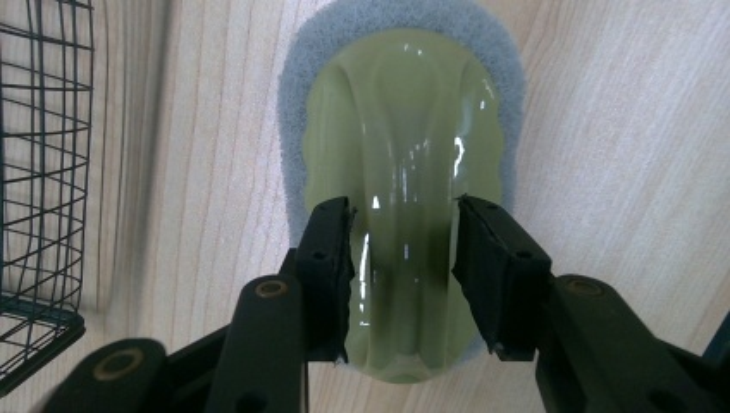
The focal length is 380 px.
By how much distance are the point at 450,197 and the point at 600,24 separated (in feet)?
0.300

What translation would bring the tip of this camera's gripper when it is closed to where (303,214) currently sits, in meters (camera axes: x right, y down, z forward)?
(-0.034, -0.004, 0.036)

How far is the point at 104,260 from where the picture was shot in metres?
0.159

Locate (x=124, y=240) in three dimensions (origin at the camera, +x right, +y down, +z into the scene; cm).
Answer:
(-10.1, 1.4, 15.6)

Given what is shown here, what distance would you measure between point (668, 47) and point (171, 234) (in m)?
0.199

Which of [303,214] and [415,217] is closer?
[415,217]

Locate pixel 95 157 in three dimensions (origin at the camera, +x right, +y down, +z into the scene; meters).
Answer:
(-0.106, -0.019, 0.145)

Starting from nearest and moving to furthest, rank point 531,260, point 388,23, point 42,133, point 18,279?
1. point 531,260
2. point 388,23
3. point 42,133
4. point 18,279

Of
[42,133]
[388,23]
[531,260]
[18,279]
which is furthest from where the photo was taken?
[18,279]

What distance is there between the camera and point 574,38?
129mm

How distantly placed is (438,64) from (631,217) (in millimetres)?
111

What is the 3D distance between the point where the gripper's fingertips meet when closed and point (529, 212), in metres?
0.064

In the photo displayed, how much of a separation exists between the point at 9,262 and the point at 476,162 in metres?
0.181

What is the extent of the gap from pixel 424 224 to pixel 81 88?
135mm

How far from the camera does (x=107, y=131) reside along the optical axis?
0.467 ft

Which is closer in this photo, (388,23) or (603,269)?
(388,23)

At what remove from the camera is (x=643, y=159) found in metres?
0.139

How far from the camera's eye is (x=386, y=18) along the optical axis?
0.108 m

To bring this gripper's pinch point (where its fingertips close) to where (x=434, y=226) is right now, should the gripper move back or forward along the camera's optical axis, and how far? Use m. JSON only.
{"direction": "back", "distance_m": 0.022}

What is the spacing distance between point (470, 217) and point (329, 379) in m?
0.123

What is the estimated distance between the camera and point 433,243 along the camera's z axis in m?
0.093

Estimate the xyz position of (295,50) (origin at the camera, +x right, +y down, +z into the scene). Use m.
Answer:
(-0.025, -0.056, 0.132)

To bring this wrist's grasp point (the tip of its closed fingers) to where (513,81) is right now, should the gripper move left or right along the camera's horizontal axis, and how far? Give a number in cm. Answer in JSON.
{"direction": "right", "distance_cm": 4.3}

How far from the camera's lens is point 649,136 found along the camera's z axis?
13.7 cm

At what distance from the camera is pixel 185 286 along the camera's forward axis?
0.162 metres

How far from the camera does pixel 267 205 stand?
0.492 ft

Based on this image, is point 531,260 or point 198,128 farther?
point 198,128
